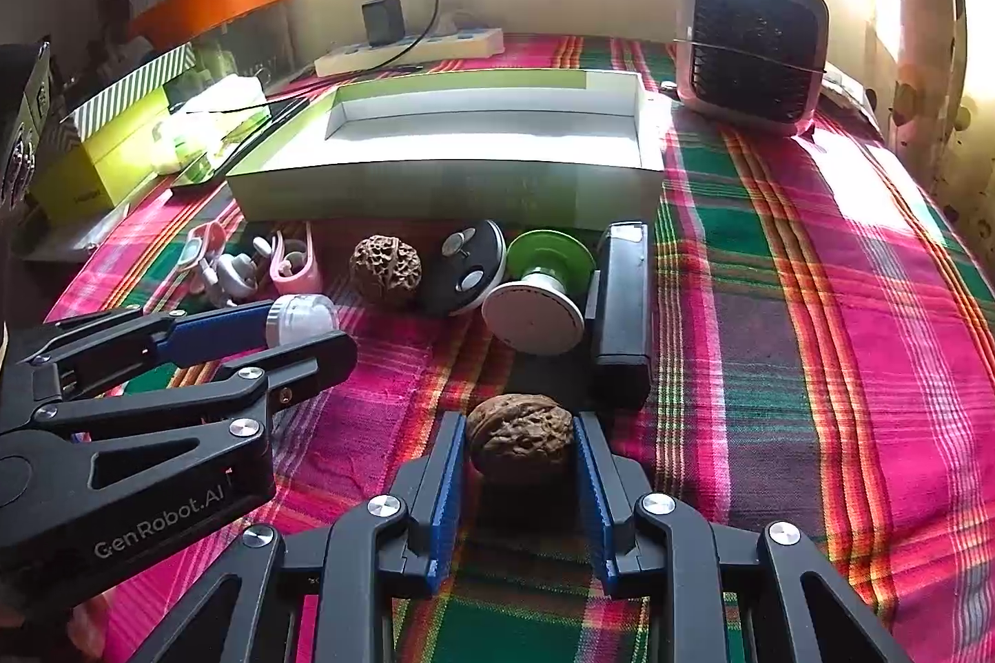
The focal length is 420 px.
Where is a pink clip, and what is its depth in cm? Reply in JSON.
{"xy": [294, 270], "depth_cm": 17.7}
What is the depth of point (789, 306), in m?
0.156
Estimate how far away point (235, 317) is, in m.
0.136
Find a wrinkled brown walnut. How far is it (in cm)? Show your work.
Pixel: (519, 435)
Edges: (467, 439), (572, 439)
Size in pixels = 572 - 467 = 105 px
Actual size: about 2.8 cm
Depth = focal length * actual size / size in pixels = 420 * 2.8 / 105 = 11.2 cm
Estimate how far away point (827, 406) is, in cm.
12.4
